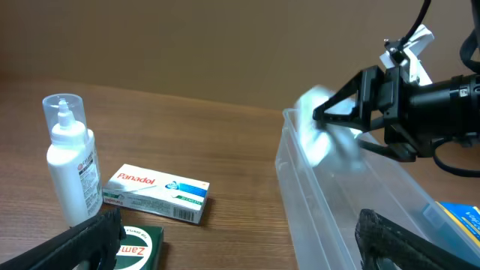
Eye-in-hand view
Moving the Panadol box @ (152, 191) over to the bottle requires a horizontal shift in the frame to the left.
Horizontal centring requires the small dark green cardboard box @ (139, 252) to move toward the right.
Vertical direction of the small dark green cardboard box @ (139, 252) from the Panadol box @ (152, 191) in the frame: down
